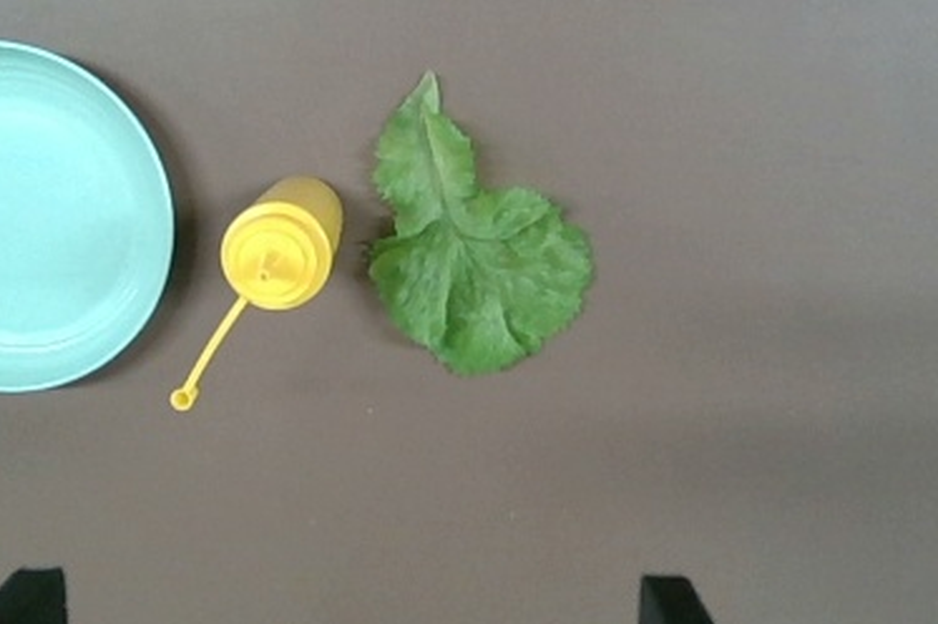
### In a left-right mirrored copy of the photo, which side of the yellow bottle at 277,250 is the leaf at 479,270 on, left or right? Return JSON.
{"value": "left"}

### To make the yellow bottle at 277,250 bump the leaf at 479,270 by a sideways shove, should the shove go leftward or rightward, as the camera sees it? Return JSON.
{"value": "rightward"}

